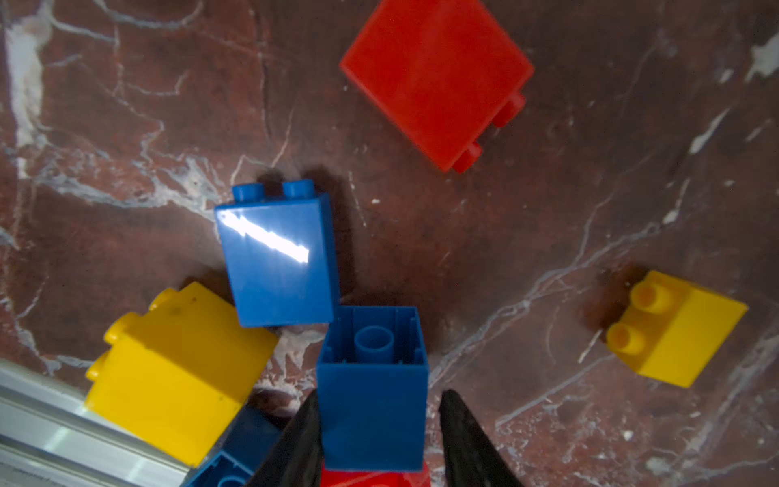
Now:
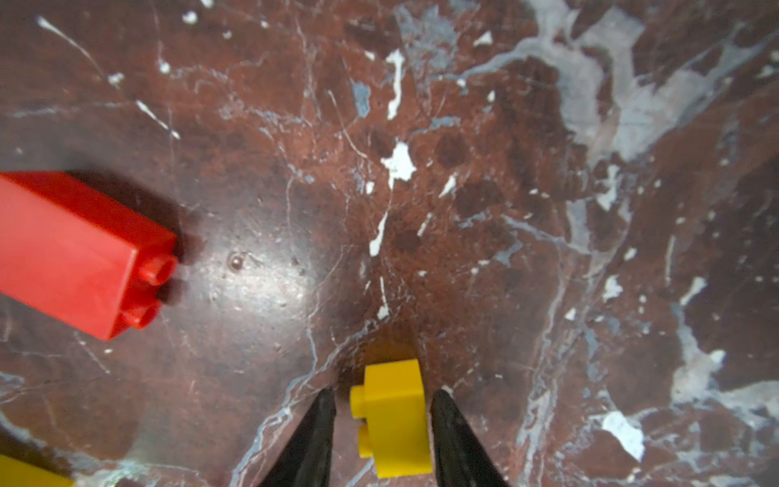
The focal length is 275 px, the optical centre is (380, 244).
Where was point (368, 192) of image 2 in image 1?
[721, 81]
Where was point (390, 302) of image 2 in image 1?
[683, 207]
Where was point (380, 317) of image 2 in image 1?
[665, 221]
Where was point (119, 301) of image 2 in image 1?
[479, 131]
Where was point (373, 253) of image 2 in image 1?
[692, 151]
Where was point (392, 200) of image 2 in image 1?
[741, 95]
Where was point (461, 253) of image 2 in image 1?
[778, 169]
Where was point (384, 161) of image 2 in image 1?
[754, 49]
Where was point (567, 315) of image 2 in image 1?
out of view
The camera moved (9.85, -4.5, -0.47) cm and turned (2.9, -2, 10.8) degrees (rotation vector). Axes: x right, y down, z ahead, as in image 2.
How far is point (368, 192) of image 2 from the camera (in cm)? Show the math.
In image 1: (721, 81)
Lens distortion: small, but non-square pixels can throw off triangulation
Depth ≈ 8.6 cm
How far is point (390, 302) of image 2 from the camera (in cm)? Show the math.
In image 1: (683, 207)
Lens distortion: small
With the camera's turn undone = (683, 207) rotated by (-2.9, 2, -10.8) degrees = (690, 161)
Parallax in x = 690 - 390 = 300 px
Pixels from centre = 690 - 380 = 310 px
Depth = (focal length × move right - pixels from centre × move ahead) / parallax = (275 × 9.85 - 310 × (-0.47)) / 300 = (2708.75 - (-145.7)) / 300 = 2854.45 / 300 = 9.5 cm
